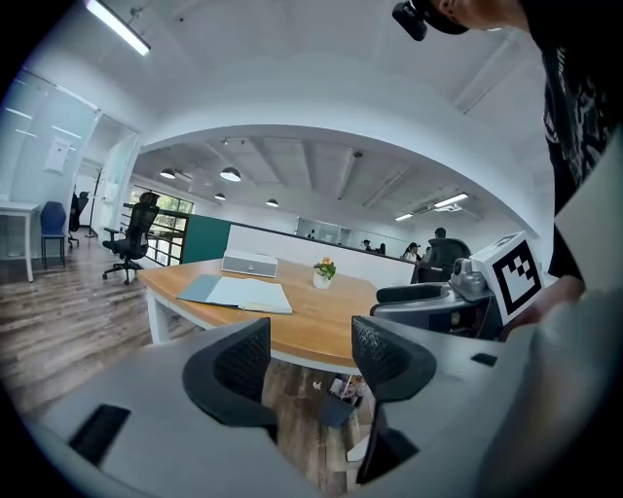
what depth is the surface at (x=406, y=145) at
Reply in plain English.
Answer: The surface at (x=406, y=145) lies at roughly 123.1 centimeters from the camera.
Estimate depth: the surface at (x=422, y=209). Reply in plain English.
Answer: Along the camera's viewing axis, the surface at (x=422, y=209) is 431.3 centimeters out.
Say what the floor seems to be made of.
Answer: Wood or wood-look planks
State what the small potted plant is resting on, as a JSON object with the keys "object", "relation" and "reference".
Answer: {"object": "small potted plant", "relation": "on", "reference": "wooden table"}
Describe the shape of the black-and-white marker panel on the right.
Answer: Roughly square
Looking at this photo, what's the depth of the notebook near (x=238, y=291)? Reply in plain English.
Answer: The notebook near (x=238, y=291) lies at roughly 41.7 centimeters from the camera.
How far does the surface at (x=316, y=323) lie from the point of view of this shot? Reply in plain English.
Answer: From the look of it, the surface at (x=316, y=323) is 37.2 centimeters from the camera.
